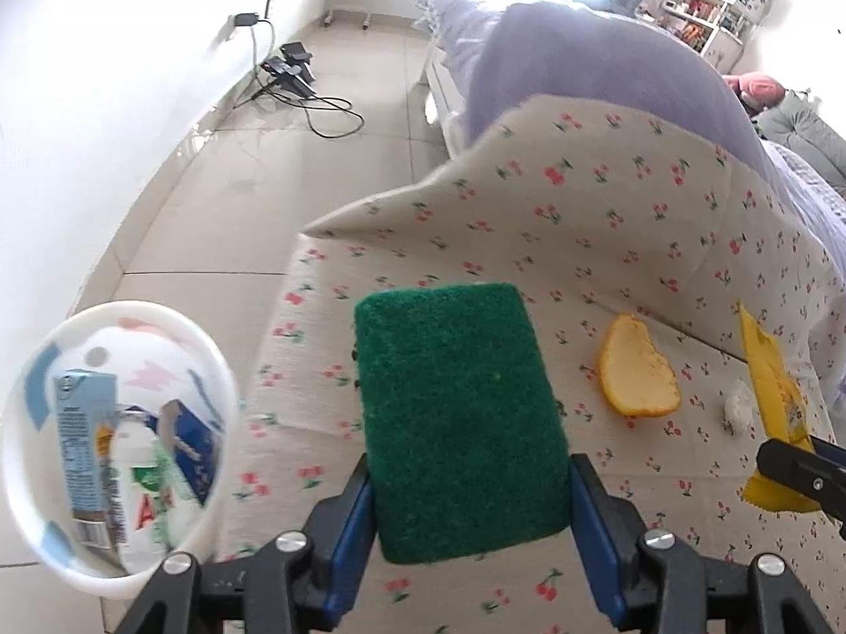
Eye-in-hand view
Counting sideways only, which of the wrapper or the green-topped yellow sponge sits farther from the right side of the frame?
The green-topped yellow sponge.

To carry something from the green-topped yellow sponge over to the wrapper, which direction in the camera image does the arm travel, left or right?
Right.

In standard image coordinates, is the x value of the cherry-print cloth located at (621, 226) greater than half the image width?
Yes.

